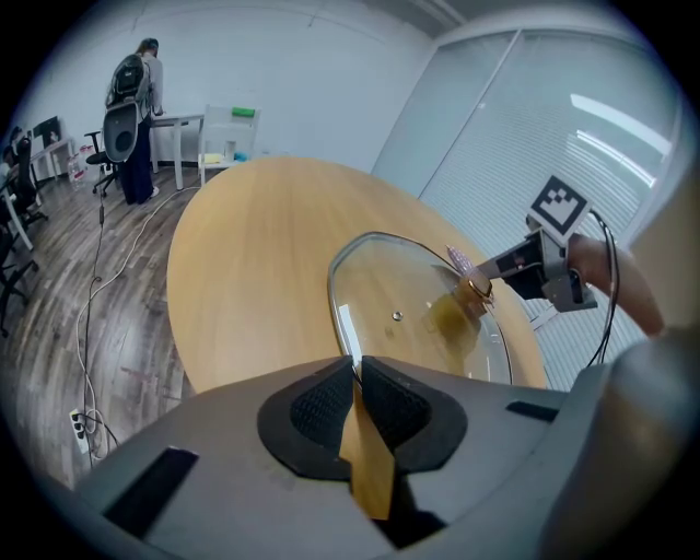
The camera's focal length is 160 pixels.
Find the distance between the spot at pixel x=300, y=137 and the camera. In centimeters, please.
155.1 centimeters
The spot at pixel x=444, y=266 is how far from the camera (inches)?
12.2 inches
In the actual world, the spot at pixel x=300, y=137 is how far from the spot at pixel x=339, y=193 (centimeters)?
199.4 centimeters
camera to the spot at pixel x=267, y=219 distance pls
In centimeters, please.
18.7 centimeters
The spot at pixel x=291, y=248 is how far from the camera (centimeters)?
17.0 centimeters
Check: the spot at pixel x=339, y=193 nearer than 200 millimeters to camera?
nope
